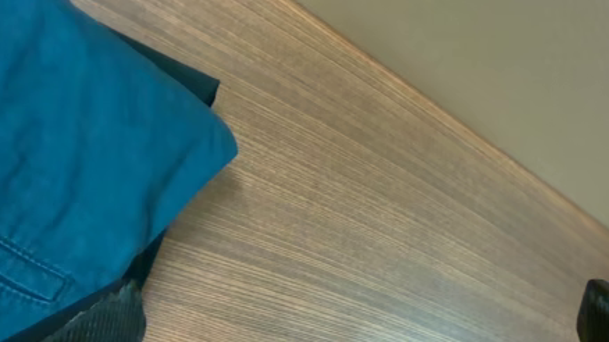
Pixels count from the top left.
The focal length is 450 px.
(1) fingers to the blue fabric located at (84, 143) how far
Round it.
Solution: 0.19 metres
